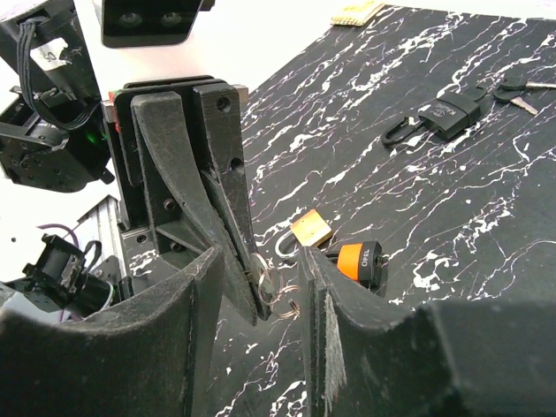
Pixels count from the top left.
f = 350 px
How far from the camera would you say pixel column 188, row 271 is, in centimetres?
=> About 10.8 cm.
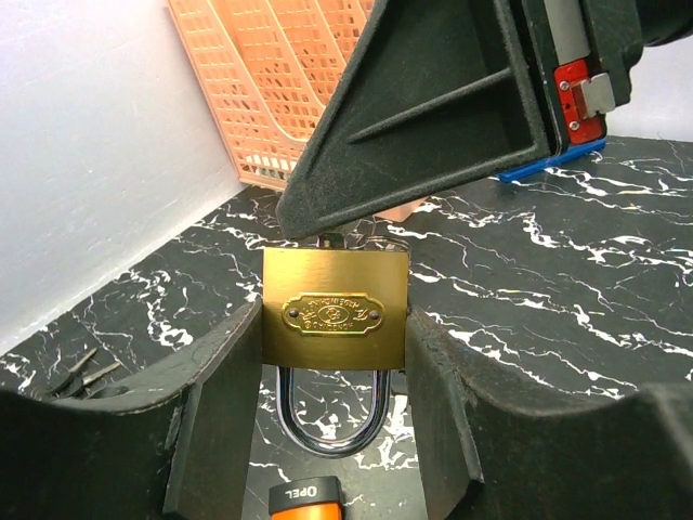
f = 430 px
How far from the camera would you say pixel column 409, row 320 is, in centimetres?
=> About 13.3 cm.
